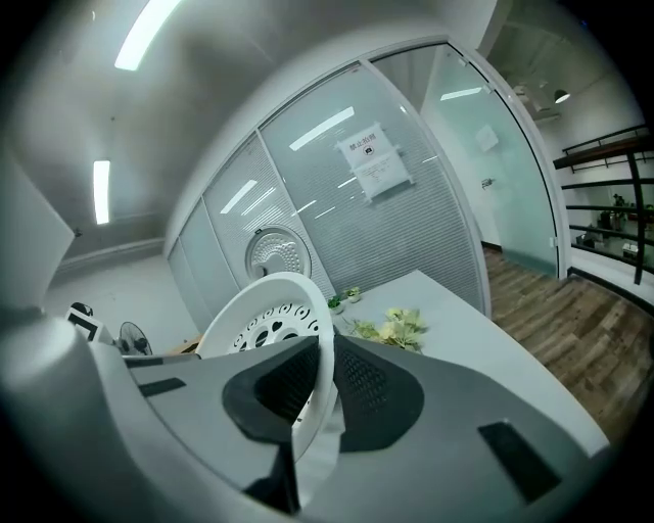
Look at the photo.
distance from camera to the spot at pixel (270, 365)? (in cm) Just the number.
6.6
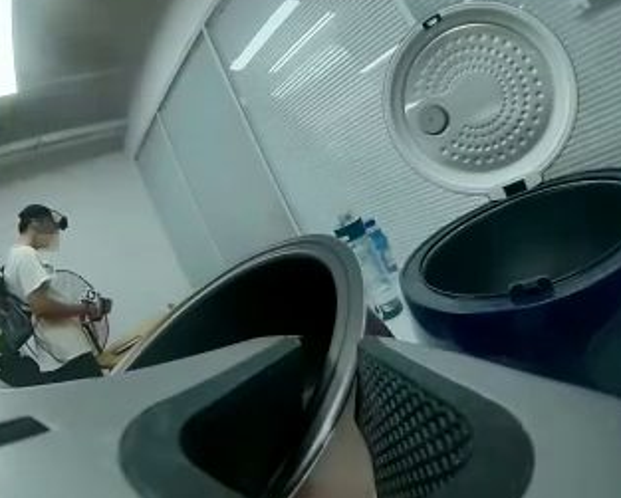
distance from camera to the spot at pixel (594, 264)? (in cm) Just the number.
14.1
